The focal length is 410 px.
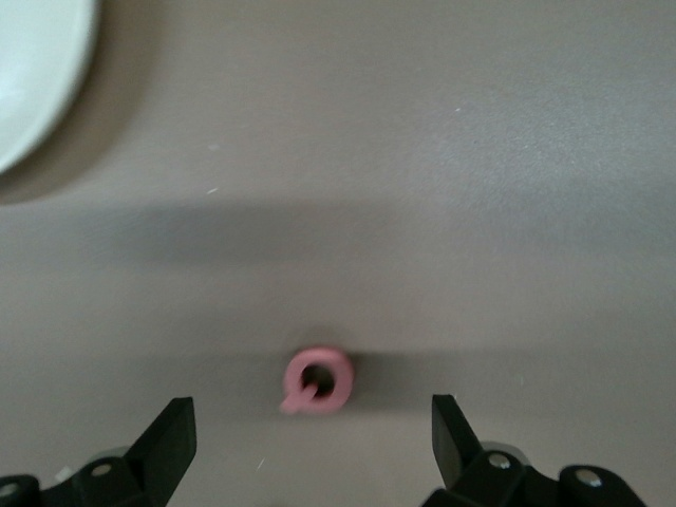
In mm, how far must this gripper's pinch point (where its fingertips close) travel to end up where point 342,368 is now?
34

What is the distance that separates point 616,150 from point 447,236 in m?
0.082

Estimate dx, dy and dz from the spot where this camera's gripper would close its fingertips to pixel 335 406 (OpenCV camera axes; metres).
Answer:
(0.008, 0.014, 0.035)

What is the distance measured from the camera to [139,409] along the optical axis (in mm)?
212

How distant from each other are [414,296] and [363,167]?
0.212 feet

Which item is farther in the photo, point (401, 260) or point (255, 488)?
point (255, 488)

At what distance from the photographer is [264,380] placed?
20.5 cm

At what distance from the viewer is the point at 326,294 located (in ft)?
0.645

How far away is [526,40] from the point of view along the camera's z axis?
0.575 feet

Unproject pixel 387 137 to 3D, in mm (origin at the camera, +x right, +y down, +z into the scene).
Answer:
(21, -53, 185)

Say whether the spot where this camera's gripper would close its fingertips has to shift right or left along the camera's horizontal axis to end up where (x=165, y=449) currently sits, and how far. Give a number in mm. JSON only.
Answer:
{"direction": "left", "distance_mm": 43}

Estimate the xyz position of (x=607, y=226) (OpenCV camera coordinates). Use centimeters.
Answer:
(12.1, -1.3, 18.3)

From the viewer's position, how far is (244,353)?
0.668 ft

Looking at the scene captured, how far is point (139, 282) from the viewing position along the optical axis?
0.202m

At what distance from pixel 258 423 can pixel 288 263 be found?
8.5 cm

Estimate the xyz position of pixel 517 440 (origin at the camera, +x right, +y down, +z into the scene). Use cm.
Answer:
(8.7, 9.1, 20.0)

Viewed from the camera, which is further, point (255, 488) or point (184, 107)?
point (255, 488)

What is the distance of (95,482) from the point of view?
9.9 cm

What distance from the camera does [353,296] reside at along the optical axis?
0.196 metres

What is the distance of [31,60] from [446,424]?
227 millimetres

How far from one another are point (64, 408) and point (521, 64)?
281 mm

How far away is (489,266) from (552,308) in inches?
1.42

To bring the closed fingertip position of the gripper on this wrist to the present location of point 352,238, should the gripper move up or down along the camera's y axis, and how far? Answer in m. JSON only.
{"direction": "up", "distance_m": 0.068}

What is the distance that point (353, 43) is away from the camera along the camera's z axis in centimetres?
18.0

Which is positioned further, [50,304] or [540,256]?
[50,304]
